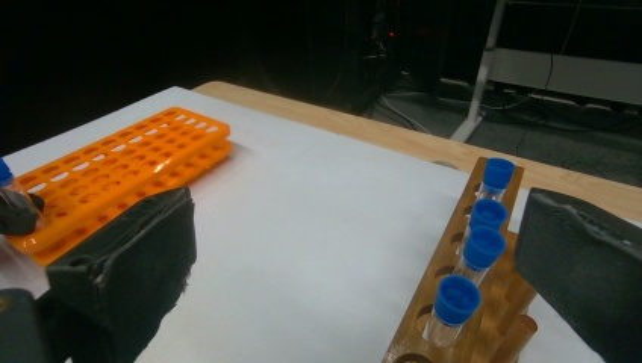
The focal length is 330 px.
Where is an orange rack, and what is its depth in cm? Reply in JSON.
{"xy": [146, 161], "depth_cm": 37.0}
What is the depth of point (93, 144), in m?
0.402
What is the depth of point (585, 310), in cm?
6.8
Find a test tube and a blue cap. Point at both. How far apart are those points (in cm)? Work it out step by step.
Test tube: at (500, 168), depth ≈ 19.7 cm
Blue cap: at (458, 300), depth ≈ 13.7 cm
Offset across the image ≈ 7.7 cm
Depth offset = 19.7 - 13.7 = 6.0 cm
Total distance = sqrt(offset across the image^2 + depth offset^2) = sqrt(7.7^2 + 6.0^2) = 9.8 cm
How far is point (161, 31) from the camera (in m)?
1.257
